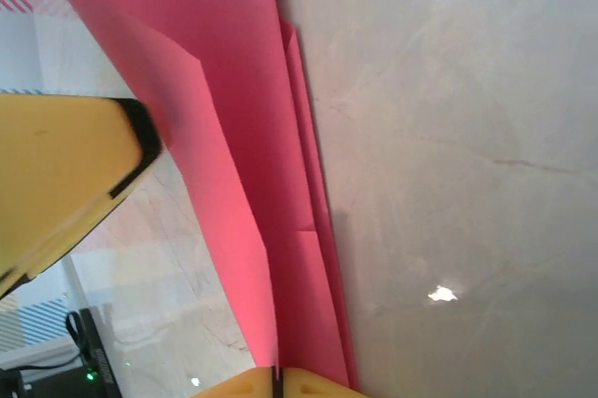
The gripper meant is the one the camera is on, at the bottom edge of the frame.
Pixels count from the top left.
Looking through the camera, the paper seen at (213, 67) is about 7.8 centimeters away.
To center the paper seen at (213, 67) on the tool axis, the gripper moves 1.3 centimeters left and 6.9 centimeters up.
